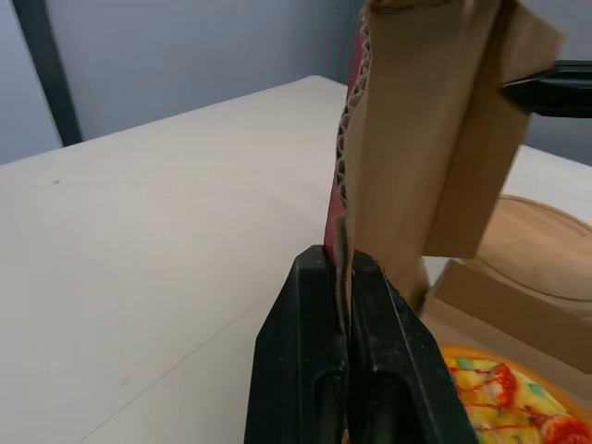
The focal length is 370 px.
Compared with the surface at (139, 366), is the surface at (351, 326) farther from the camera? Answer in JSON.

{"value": false}

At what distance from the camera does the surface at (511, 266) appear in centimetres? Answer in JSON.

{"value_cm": 38.7}

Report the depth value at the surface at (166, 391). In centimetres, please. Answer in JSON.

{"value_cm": 27.1}

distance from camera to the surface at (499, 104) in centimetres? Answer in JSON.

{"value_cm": 23.8}

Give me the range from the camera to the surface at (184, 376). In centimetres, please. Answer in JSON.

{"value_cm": 28.2}

